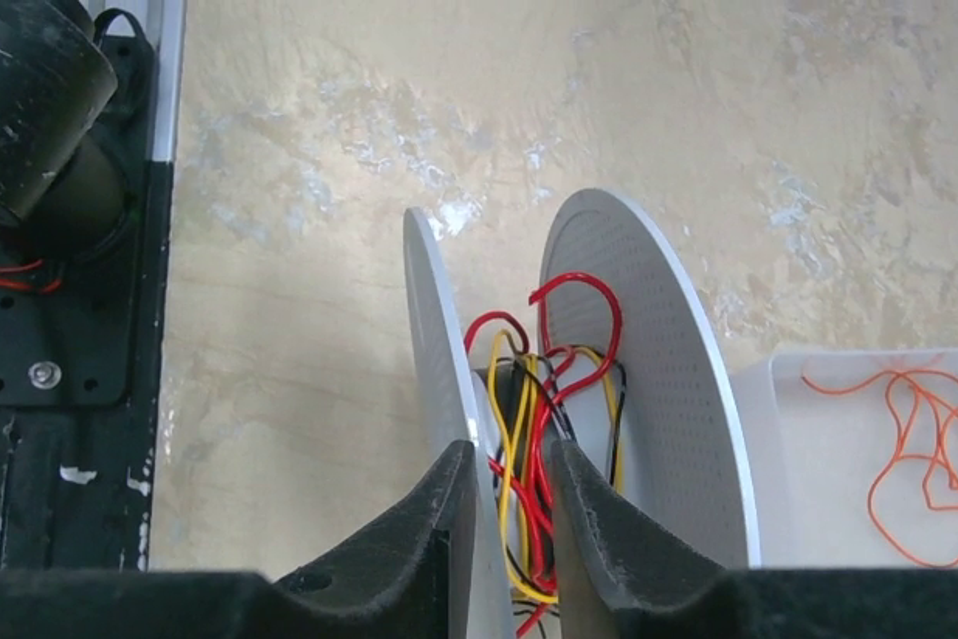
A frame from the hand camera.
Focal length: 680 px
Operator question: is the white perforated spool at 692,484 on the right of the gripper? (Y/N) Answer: Y
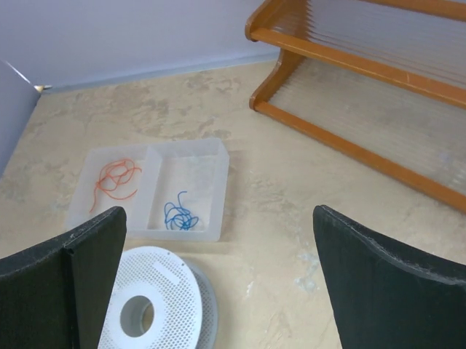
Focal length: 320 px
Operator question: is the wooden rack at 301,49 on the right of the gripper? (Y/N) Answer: Y
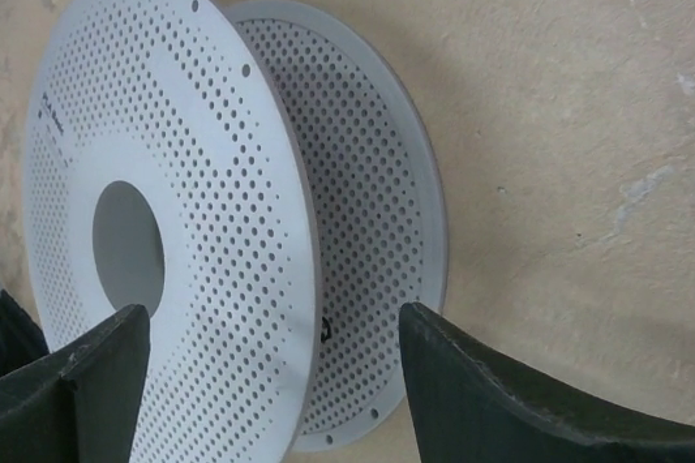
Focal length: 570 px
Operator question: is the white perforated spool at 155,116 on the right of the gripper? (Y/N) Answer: N
